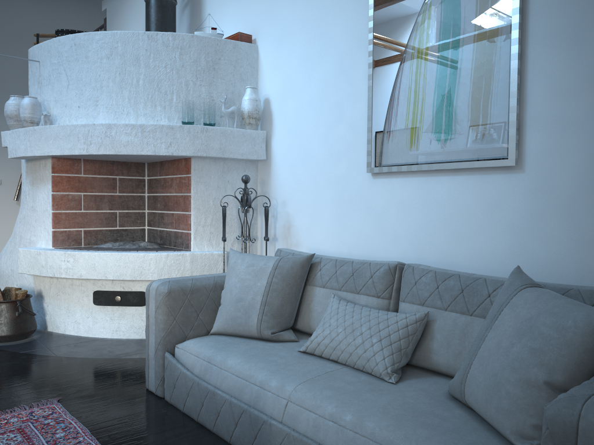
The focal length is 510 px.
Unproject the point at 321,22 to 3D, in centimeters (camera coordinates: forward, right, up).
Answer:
(358, 17, 140)

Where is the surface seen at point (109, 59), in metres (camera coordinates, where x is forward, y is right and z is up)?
(3.85, -1.40, 1.22)

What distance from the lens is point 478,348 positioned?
1702 mm

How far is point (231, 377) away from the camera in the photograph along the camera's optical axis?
2.26 m

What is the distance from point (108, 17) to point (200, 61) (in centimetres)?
296

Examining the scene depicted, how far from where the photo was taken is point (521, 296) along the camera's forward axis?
168 centimetres

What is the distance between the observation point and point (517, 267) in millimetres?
1868

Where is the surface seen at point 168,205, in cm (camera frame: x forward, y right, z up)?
(419, -105, 13)

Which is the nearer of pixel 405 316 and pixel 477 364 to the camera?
pixel 477 364

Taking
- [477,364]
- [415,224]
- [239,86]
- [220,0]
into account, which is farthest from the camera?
[220,0]

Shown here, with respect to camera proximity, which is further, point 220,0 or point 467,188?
point 220,0

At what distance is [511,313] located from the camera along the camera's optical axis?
1.65m

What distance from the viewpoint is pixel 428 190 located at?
2.93 m

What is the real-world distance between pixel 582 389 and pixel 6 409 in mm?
2548

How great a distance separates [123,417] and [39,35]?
3274 mm

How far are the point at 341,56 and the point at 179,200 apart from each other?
1.66 m

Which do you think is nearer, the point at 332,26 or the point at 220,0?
the point at 332,26

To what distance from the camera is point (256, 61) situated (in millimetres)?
4152

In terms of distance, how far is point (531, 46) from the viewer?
8.08ft

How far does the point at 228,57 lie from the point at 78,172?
59.5 inches

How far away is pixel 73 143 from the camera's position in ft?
12.4

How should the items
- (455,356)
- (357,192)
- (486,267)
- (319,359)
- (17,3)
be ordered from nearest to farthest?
(455,356), (319,359), (486,267), (357,192), (17,3)

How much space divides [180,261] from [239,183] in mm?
772
